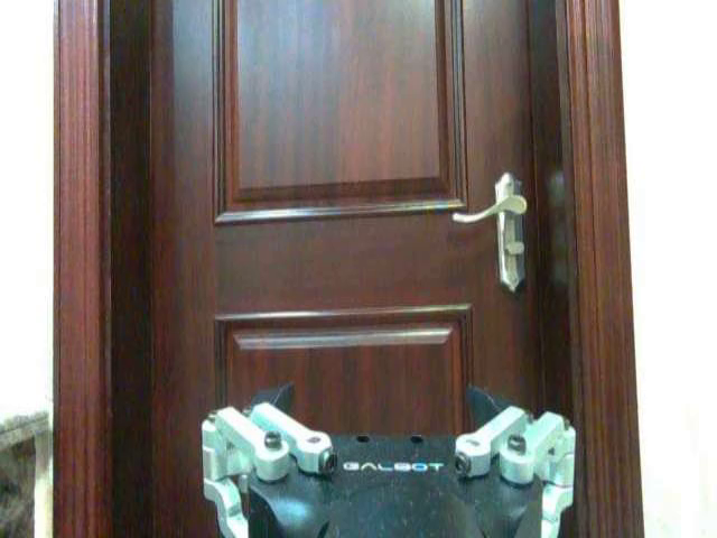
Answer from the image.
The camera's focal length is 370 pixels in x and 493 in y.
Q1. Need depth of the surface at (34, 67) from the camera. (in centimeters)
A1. approximately 57.8 cm

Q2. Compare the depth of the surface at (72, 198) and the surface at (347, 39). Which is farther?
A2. the surface at (347, 39)

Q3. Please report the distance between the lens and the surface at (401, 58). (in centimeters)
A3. approximately 64.9 cm

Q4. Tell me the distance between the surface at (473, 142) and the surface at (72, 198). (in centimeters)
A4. approximately 64.8 cm

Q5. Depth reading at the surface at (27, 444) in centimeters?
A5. approximately 51.8 cm

